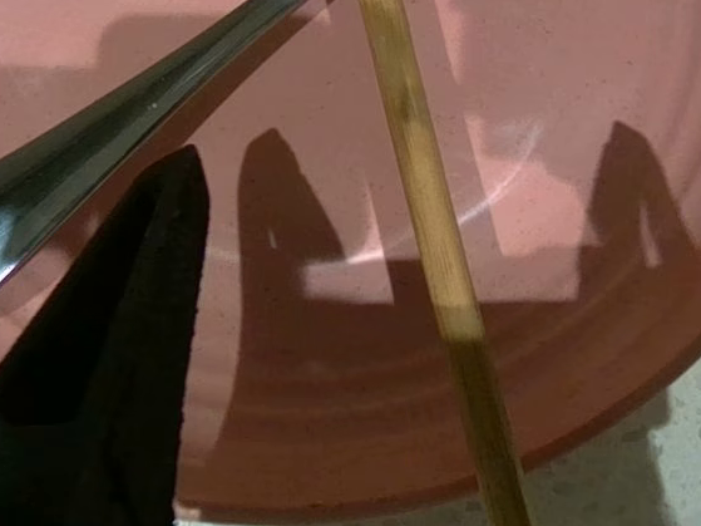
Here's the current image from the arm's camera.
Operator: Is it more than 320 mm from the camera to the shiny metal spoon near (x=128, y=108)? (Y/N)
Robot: N
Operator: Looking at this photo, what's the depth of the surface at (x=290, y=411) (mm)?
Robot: 150 mm
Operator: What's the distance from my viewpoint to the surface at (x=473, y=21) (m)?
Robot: 0.157 m
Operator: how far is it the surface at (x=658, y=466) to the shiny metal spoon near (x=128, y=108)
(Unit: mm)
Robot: 119 mm
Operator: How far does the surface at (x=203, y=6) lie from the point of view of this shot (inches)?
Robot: 6.2 in
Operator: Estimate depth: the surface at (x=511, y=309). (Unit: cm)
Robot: 15.5 cm
